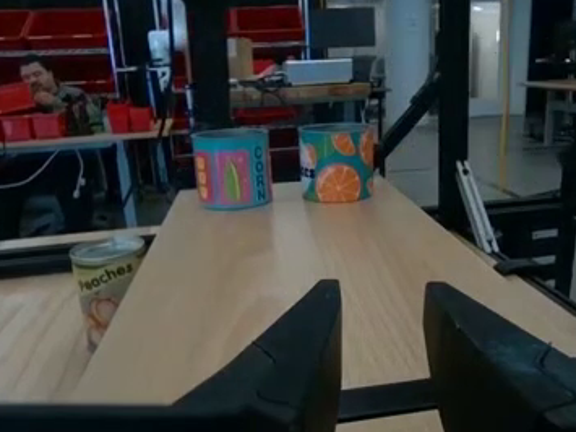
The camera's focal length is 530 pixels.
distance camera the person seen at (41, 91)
Its depth is about 300 cm.
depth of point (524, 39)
I'd say 524 cm.
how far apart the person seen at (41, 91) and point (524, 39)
approx 456 cm
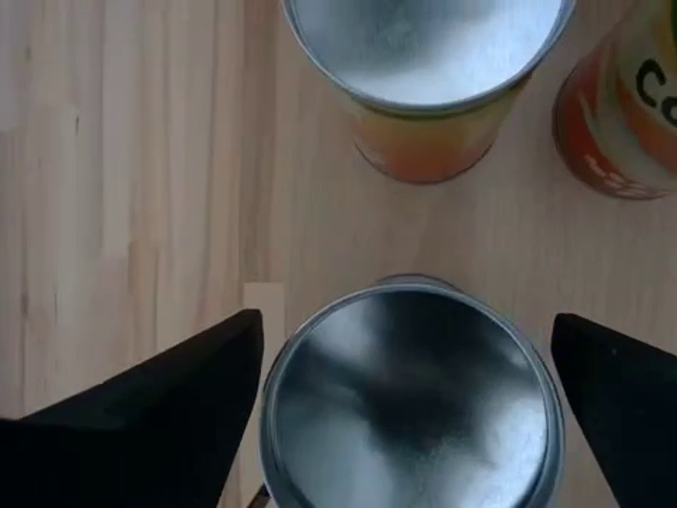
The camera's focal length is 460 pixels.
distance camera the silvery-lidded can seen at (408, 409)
Its depth is about 10 cm.
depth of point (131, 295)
I'd say 38 cm.
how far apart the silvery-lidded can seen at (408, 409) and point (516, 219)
approx 12 cm
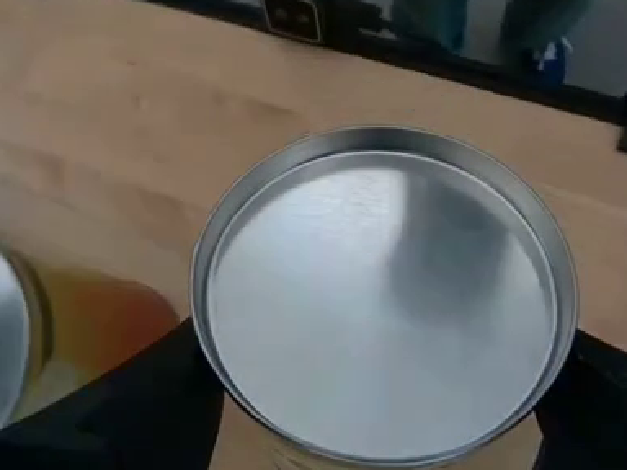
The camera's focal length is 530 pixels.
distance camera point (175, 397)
Its depth is about 7 cm.
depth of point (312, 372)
I'd say 9 cm.
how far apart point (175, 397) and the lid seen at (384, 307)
approx 4 cm
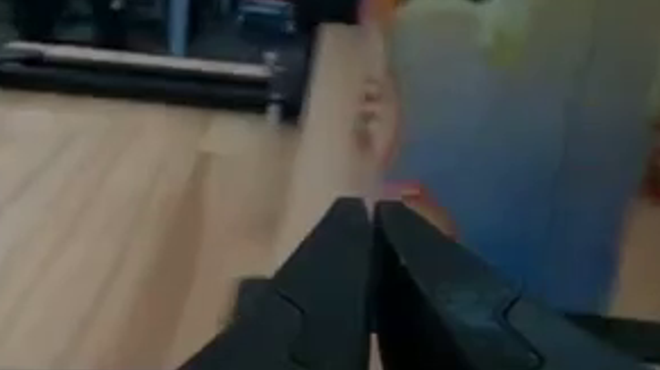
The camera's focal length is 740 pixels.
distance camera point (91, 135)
Its depth is about 67 cm.
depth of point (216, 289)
I'd say 46 cm.
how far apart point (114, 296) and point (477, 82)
approx 34 cm
